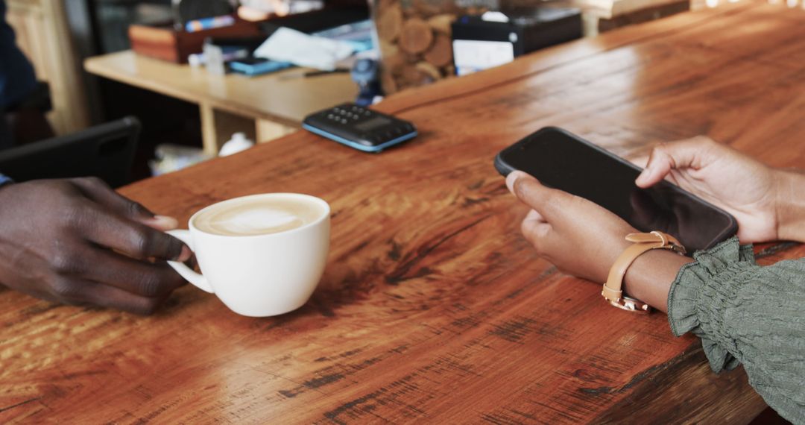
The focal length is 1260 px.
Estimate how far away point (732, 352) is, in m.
0.704
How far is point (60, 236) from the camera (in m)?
0.750
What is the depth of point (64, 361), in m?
0.702
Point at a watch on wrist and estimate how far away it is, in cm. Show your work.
Pixel: (627, 261)
Edge pixels: (610, 303), (660, 232)
Apparent size = sqrt((660 - 610)**2 + (303 - 232)**2) = 87 px
Actual size ~ 5.2 cm
Depth = focal length * actual size / apparent size = 1260 * 5.2 / 87 = 75.3 cm
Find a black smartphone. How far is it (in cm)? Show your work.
Pixel: (616, 188)
Edge pixels: (514, 144), (734, 233)
Apparent size = sqrt((734 - 514)**2 + (233 - 144)**2) = 237 px
Actual size ~ 15.8 cm
Depth = focal length * actual size / apparent size = 1260 * 15.8 / 237 = 84.0 cm
